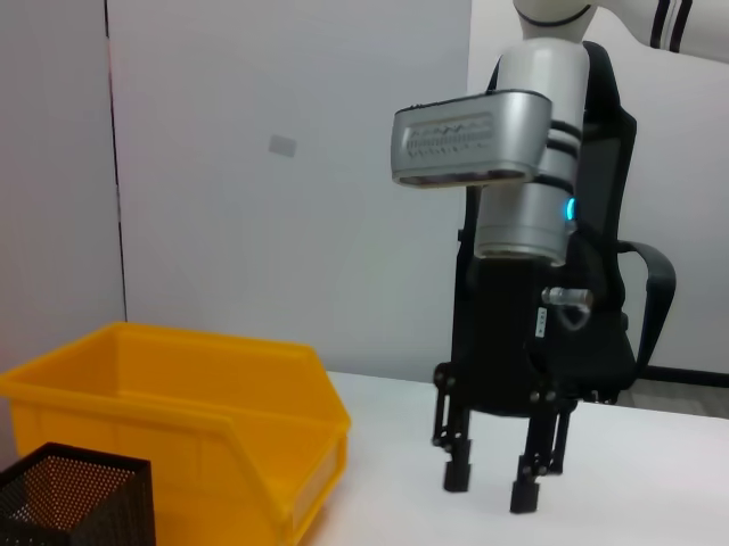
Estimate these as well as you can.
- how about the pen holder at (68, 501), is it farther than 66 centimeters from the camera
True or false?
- False.
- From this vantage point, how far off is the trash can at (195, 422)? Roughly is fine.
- Roughly 43 centimeters.
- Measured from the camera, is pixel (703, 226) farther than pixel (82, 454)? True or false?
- True.
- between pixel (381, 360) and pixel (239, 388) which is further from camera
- Pixel (381, 360).
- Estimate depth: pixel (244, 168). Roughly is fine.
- Roughly 79 centimeters.
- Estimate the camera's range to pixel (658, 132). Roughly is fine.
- Roughly 235 centimeters.
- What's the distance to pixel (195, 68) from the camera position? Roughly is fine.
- Roughly 77 centimeters.
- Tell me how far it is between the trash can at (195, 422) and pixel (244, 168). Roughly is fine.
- Roughly 42 centimeters.
